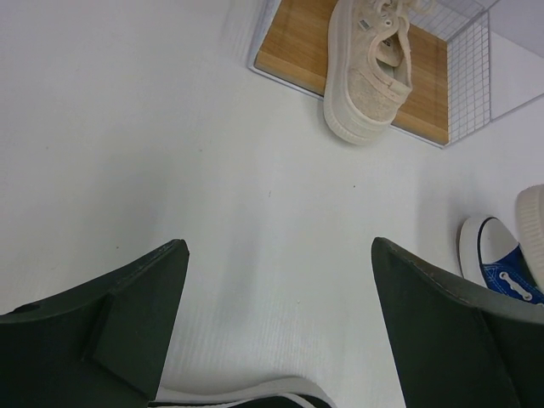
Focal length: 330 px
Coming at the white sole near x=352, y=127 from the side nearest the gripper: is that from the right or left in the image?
left
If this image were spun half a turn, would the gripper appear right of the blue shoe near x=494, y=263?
yes
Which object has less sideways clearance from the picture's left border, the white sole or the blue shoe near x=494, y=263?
the white sole
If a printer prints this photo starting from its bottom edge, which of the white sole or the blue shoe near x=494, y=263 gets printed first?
the blue shoe
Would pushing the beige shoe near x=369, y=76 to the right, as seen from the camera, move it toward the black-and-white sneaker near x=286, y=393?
no
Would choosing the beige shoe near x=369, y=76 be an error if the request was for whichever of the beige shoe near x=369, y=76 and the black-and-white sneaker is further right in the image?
no
